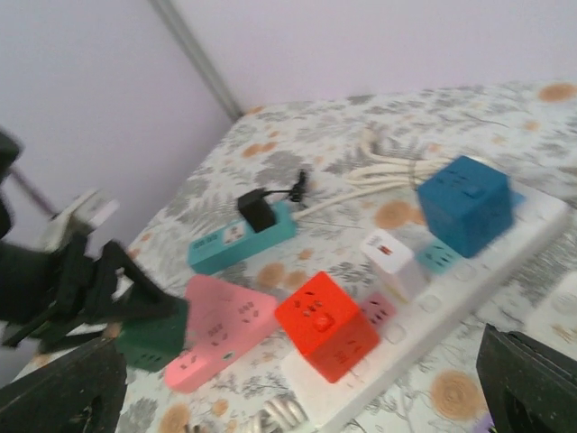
Which side of the white adapter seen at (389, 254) needs a block so the pink block seen at (232, 320) can't slide sideways into it, right or left, from the camera's view?
[A] right [B] left
B
With y measured upward from the image's bottom edge, which of the white adapter or the pink block seen at (232, 320) comes first when sorting by y descending?
[A] the white adapter [B] the pink block
A
After mirroring the image left-to-right, is the white adapter on the left or right side?
[A] left [B] right
A
If paint floods the photo upward from the bottom, does the pink block seen at (232, 320) stay clear of it longer than the white adapter?
[A] no [B] yes
A
